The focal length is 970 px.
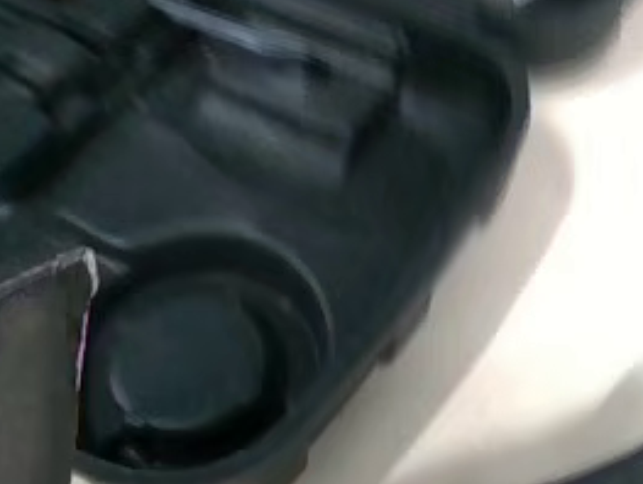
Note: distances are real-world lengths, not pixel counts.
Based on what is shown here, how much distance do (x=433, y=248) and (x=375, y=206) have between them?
0.019m

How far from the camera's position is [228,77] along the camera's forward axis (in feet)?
0.770

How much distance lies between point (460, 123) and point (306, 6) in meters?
0.051

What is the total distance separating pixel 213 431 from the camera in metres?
0.176

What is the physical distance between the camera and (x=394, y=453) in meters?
0.188

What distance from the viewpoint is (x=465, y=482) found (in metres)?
0.182

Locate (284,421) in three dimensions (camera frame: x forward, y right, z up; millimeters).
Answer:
(171, -6, -31)

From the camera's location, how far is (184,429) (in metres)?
0.176

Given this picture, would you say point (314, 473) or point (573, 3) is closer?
point (314, 473)

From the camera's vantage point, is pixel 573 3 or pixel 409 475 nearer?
pixel 409 475

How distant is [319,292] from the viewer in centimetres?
18.9

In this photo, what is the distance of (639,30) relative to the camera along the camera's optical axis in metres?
0.254

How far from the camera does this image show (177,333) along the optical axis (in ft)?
0.624

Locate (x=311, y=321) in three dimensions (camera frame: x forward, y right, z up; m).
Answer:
(0.188, -0.002, -0.015)

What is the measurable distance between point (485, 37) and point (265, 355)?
0.095m

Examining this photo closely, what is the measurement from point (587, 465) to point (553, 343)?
2.8 centimetres

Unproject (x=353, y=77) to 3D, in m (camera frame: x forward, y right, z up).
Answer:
(0.230, 0.008, 0.039)

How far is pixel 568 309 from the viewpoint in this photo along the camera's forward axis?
205mm

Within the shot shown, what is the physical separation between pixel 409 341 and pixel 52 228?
0.080m

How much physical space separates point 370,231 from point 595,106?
7.6 cm
